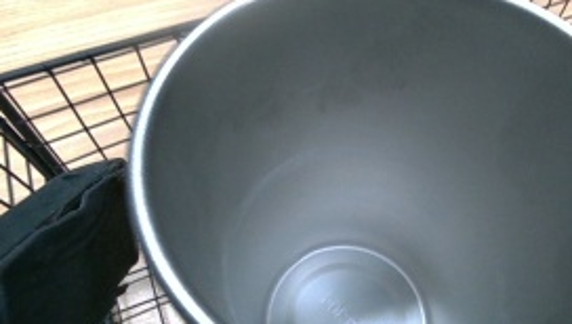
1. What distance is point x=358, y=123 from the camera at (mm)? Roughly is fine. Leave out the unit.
123
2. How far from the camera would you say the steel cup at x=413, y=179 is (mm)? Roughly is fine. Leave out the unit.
128
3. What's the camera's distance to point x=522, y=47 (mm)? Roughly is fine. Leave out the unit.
88
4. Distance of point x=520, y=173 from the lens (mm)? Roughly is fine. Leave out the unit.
99
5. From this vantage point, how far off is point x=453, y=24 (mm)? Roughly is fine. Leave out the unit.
95
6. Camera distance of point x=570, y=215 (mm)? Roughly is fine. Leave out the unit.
82
